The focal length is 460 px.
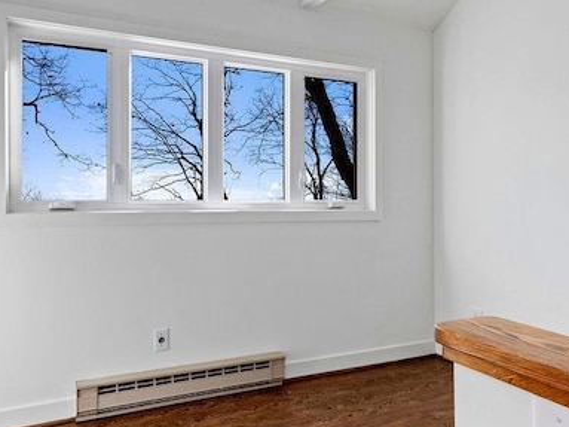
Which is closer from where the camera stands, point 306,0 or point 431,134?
point 306,0

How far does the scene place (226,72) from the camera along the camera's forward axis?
9.21ft

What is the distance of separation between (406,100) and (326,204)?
0.97m

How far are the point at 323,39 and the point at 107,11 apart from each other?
1404 millimetres

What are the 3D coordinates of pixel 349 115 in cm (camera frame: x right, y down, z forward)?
(45, -70, 331)

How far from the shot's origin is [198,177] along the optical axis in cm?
274

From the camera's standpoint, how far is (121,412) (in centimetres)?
234

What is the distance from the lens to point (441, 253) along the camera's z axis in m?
3.50

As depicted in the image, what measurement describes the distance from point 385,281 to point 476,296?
1.86ft

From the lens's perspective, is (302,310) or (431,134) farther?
(431,134)

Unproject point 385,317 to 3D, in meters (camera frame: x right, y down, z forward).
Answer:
(0.67, 0.71, 3.34)

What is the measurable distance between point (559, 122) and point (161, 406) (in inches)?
105

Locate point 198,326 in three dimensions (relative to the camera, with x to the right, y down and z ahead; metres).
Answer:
(-0.50, 0.64, 2.61)

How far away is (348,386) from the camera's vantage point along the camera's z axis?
9.53 feet

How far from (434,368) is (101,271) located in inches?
89.4

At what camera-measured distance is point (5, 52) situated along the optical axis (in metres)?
2.02

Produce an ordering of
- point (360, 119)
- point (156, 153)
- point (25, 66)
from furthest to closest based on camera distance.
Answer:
point (360, 119), point (156, 153), point (25, 66)

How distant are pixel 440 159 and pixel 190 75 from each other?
1.90 meters

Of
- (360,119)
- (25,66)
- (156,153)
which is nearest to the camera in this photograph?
(25,66)

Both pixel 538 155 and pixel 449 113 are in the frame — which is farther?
pixel 449 113

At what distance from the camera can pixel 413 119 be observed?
343 centimetres

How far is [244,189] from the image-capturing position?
2900 millimetres

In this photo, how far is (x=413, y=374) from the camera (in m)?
3.16
